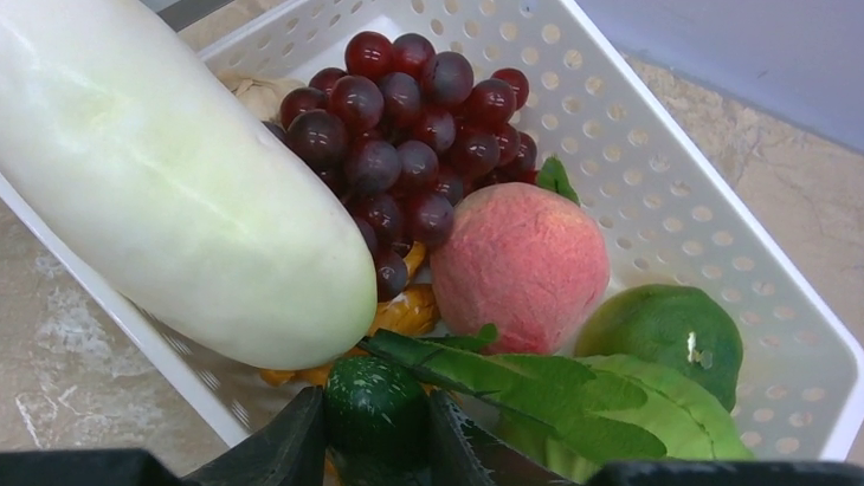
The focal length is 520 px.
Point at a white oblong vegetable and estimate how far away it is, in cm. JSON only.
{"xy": [149, 169], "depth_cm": 11.6}
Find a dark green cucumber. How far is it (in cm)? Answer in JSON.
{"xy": [375, 396], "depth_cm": 12.9}
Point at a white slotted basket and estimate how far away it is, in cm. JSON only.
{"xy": [685, 237], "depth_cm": 23.4}
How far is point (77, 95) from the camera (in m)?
0.11
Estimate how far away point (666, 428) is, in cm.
16.3
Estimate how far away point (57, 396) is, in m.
0.20
